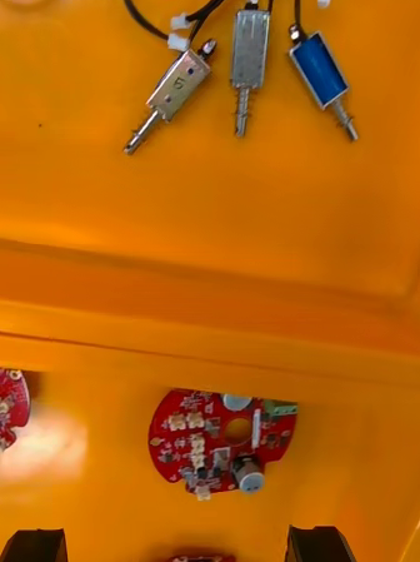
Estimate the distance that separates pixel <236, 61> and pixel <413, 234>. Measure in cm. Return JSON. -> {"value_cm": 13.0}
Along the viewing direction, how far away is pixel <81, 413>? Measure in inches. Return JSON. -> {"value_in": 11.2}
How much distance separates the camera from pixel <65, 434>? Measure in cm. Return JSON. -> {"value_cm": 28.8}
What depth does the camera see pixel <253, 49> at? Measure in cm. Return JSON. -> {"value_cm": 21.9}
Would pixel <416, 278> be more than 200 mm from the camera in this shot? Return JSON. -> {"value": true}
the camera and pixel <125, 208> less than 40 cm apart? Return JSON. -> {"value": true}
